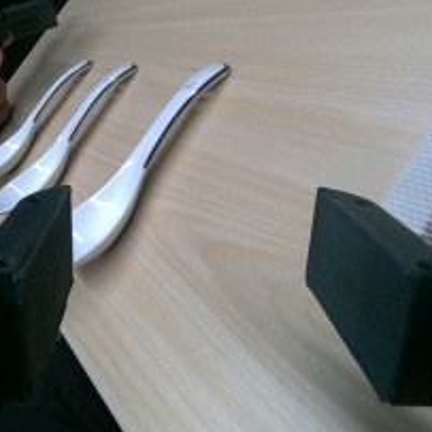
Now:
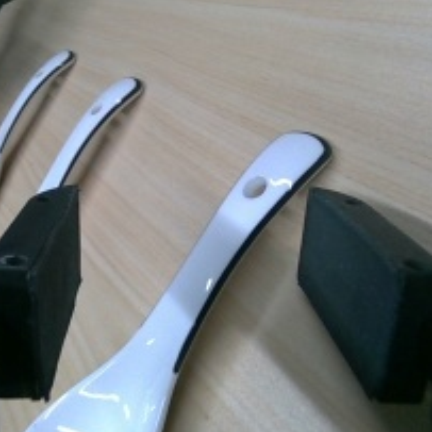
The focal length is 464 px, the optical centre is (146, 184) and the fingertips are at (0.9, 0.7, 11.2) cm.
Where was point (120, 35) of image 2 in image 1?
[124, 46]
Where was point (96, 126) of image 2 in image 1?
[103, 90]
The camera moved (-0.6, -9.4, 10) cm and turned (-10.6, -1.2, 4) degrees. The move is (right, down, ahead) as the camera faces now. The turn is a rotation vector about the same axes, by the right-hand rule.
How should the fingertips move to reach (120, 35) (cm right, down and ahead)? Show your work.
In image 1: (124, 46)
Lens distortion: small
Corrected for the turn = (124, 46) rotated by (10.6, 1.2, -4) degrees = (119, -52)
Shift in y = -52 − 35 = -87 px
Pixels from centre = -52 − 184 = -236 px
Depth = (focal length × move down − pixels from centre × move ahead) ÷ shift = (464 × (-9.4) − (-236) × 10) ÷ (-87) = (-4361.6 − (-2360)) ÷ (-87) = -2001.6 ÷ (-87) = 23.0 cm
Right of the camera = (x − centre x) × depth ÷ focal length = (120 − 146) × 23.0 ÷ 464 = -1.3 cm
Down from the camera = (y − centre y) × depth ÷ focal length = (35 − 184) × 23.0 ÷ 464 = -7.4 cm
Offset = (right, down, depth) − fingertips = (-1.3, -7.4, 23.0) − (0.9, 0.7, 11.2) = (-2.2, -8.1, 11.8) cm
Between the fingers? no
